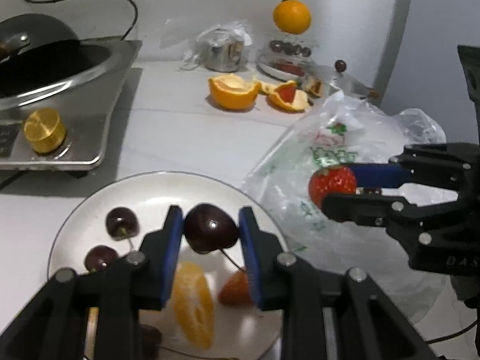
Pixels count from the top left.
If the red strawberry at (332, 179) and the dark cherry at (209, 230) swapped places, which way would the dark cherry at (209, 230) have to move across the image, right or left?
right
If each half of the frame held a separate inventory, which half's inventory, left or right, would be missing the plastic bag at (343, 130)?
left
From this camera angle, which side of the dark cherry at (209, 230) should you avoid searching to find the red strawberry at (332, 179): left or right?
left
